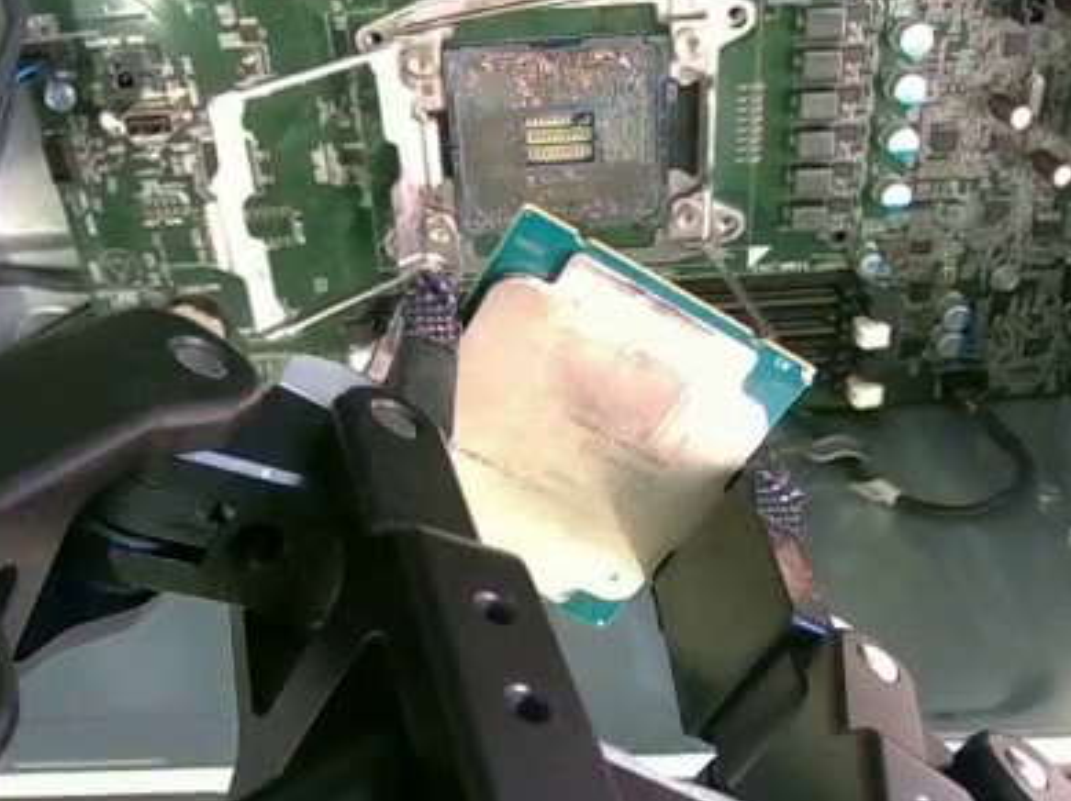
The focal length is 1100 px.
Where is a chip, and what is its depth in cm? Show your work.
Location: (554, 122)
Edges: (453, 140), (667, 129)
Size in pixels = sqrt((667 - 453)^2 + (140 - 129)^2) = 214 px
Real size ≈ 5.8 cm
Depth = focal length * real size / size in pixels = 1100 * 5.8 / 214 = 29.8 cm
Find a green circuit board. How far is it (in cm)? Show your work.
Location: (788, 158)
Edges: (45, 126), (1061, 126)
Size in pixels = 1061 - 45 = 1016 px
Real size ≈ 27.7 cm
Depth = focal length * real size / size in pixels = 1100 * 27.7 / 1016 = 30.0 cm
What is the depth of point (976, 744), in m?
0.12
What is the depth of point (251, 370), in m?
0.11
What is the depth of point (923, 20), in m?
0.28
